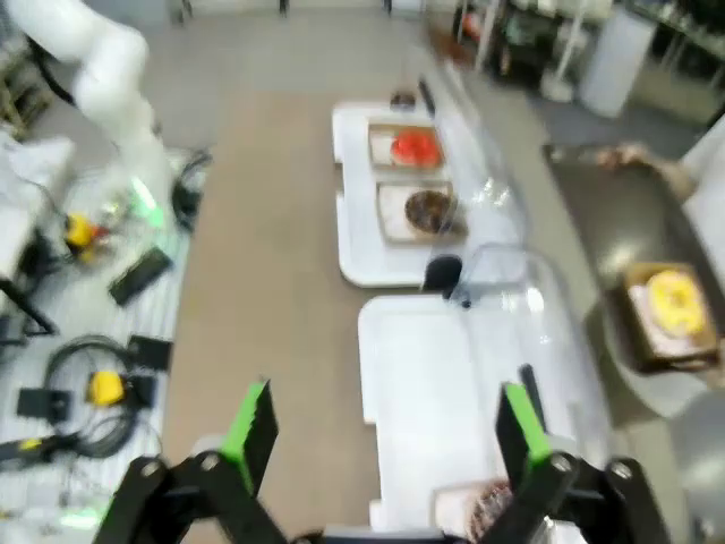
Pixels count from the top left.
I'm trying to tell which is farther from the camera, the surface at (600, 52) or the surface at (349, 434).
The surface at (600, 52).
I'm trying to tell which is farther from the camera, the surface at (96, 355) or the surface at (508, 133).
The surface at (508, 133).
I'm trying to tell which is farther from the camera, the surface at (546, 469) or the surface at (603, 82).
The surface at (603, 82).
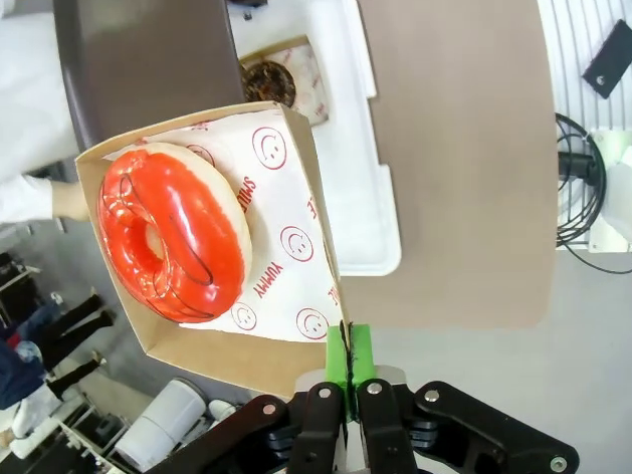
I'm trying to tell which is farther from the camera, the surface at (525, 390) or the surface at (29, 177).
The surface at (525, 390).
I'm trying to tell which is farther from the camera, the surface at (89, 244) or the surface at (608, 131).
The surface at (89, 244).
I'm trying to tell which is farther from the camera, the surface at (46, 273) or the surface at (618, 217).
The surface at (46, 273).
